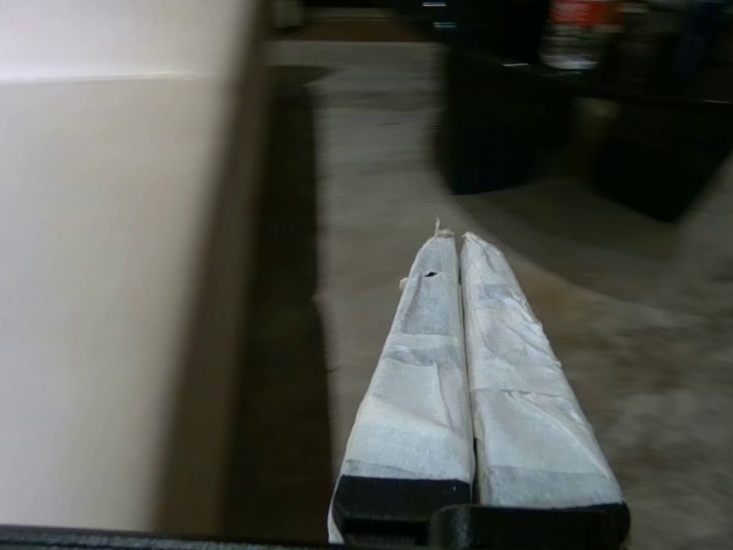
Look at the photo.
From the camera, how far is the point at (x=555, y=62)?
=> 768 millimeters
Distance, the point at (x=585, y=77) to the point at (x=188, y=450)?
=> 703 millimeters
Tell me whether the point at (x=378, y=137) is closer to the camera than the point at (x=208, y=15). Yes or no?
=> No
